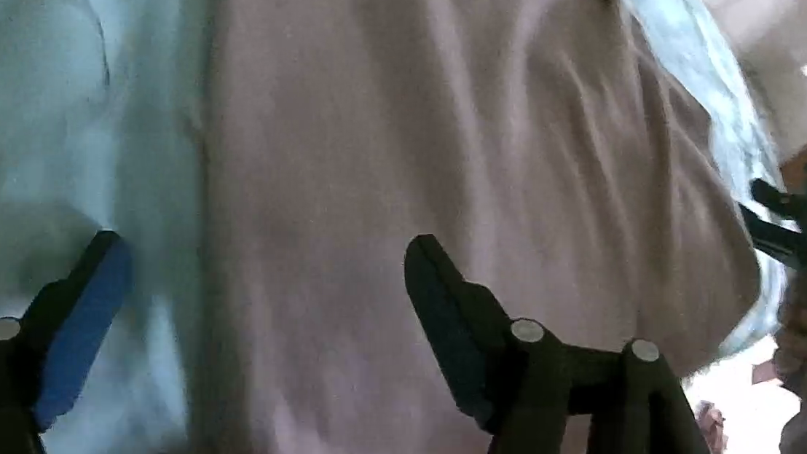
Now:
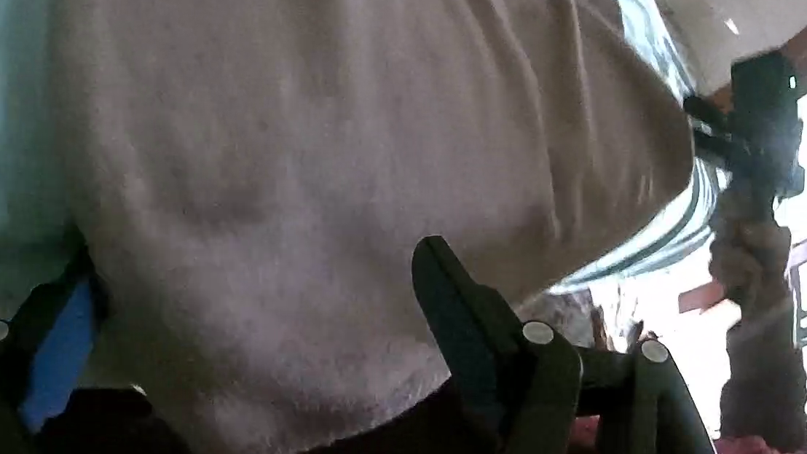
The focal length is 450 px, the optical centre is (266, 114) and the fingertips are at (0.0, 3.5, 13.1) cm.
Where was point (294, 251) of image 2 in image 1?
[401, 438]
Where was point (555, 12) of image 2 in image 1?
[655, 151]
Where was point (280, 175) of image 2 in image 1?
[397, 370]
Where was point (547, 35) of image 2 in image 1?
[647, 184]
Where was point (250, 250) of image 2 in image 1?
[363, 444]
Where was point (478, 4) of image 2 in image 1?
[588, 168]
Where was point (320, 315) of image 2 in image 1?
out of view
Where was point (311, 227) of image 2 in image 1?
[418, 414]
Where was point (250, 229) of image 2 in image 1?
[365, 426]
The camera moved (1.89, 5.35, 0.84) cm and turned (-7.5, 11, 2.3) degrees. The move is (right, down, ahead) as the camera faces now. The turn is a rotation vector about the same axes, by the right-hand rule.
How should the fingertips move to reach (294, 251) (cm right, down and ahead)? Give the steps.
In image 1: (401, 438)
Lens distortion: too large to triangulate
Estimated depth ≈ 11.6 cm
Right of the camera = (x − centre x) × depth ÷ focal length = (294 − 266) × 11.6 ÷ 450 = 0.7 cm
Down from the camera = (y − centre y) × depth ÷ focal length = (251 − 114) × 11.6 ÷ 450 = 3.5 cm
From the fingertips = (right, down, depth) − fingertips = (0.7, 3.5, 11.6) − (0.0, 3.5, 13.1) = (0.7, 0.0, -1.5) cm
Would the fingertips close on that exact spot? yes
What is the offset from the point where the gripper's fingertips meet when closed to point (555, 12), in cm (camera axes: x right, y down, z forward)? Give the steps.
In image 1: (655, 151)
Lens distortion: too large to triangulate
Estimated depth ≈ 25.3 cm
Right of the camera ≈ 19.6 cm
Down from the camera ≈ -7.0 cm
From the fingertips = (right, down, depth) − fingertips = (19.6, -7.0, 25.3) − (0.0, 3.5, 13.1) = (19.6, -10.5, 12.2) cm
Would the fingertips close on that exact spot? no
